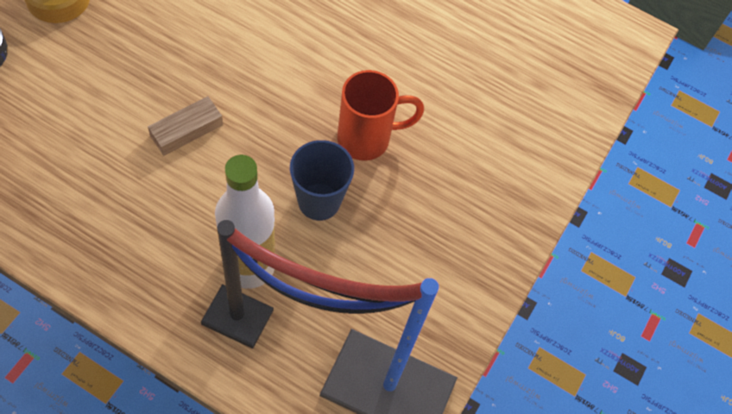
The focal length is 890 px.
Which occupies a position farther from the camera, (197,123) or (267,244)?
(197,123)

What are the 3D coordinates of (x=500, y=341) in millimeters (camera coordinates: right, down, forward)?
(153, 153, 1020)

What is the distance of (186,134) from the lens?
1080 mm

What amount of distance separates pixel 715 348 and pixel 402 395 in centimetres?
100.7

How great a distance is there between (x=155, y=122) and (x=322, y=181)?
0.214m

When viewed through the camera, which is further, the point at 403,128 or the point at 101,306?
the point at 403,128

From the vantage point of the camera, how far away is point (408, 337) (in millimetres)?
803

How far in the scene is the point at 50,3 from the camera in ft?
3.714

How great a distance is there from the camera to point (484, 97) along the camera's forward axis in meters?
1.167

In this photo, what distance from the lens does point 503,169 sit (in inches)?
44.12

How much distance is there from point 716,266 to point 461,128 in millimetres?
927

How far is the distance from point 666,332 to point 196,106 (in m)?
1.092

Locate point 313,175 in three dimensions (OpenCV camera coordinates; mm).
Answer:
(-62, -38, 1068)

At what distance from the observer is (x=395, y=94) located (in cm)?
104.1

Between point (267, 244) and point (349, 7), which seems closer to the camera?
point (267, 244)

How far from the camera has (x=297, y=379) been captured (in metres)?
0.980

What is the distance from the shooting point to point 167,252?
103.3 cm
